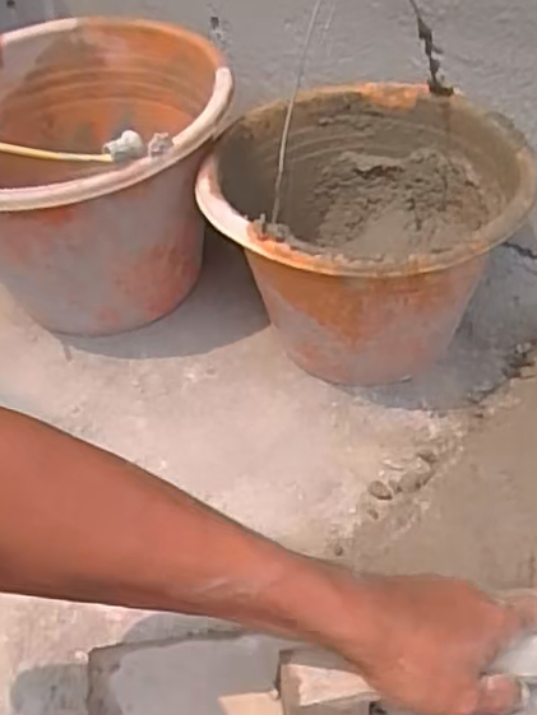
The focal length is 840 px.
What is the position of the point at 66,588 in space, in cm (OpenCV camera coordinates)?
(-9.1, 10.4, 37.3)

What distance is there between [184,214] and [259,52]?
0.736 ft

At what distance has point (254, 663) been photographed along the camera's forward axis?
0.502m

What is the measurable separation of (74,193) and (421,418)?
0.323 m

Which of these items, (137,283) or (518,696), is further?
(137,283)

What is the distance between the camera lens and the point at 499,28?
0.675 metres

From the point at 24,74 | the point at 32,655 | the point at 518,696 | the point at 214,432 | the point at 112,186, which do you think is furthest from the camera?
the point at 24,74

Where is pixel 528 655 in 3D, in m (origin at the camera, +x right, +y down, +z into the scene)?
(0.142, 0.164, 0.460)

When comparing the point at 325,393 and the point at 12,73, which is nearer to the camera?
the point at 325,393

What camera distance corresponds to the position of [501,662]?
448 millimetres

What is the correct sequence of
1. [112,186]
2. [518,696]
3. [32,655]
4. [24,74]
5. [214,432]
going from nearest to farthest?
[518,696], [32,655], [112,186], [214,432], [24,74]

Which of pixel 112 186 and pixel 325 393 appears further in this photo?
pixel 325 393

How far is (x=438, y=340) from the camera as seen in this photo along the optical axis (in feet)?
2.181

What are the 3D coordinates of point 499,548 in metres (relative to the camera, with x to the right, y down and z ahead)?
(0.155, 0.129, 0.565)

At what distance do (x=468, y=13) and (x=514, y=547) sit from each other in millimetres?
419

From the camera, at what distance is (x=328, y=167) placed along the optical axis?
2.469ft

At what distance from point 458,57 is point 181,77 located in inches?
9.74

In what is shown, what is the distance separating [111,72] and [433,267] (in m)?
0.409

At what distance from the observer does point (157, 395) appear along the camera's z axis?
72.0cm

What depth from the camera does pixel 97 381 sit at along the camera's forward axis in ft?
2.426

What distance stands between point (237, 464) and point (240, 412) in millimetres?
56

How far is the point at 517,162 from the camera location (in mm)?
648

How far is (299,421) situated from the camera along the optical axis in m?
0.697
